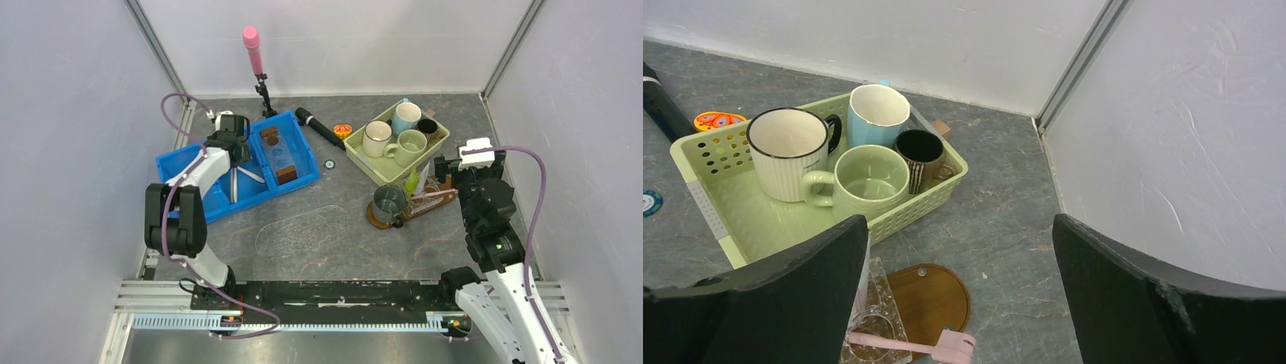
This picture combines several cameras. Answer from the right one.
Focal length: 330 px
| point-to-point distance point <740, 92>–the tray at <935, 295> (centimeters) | 46.3 |
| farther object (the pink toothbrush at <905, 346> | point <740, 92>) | point <740, 92> |
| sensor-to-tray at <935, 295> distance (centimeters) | 39.8 |
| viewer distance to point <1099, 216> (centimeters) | 54.2 |
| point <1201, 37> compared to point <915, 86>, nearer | point <1201, 37> |
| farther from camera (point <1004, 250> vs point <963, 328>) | point <1004, 250> |
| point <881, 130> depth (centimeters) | 42.7 |
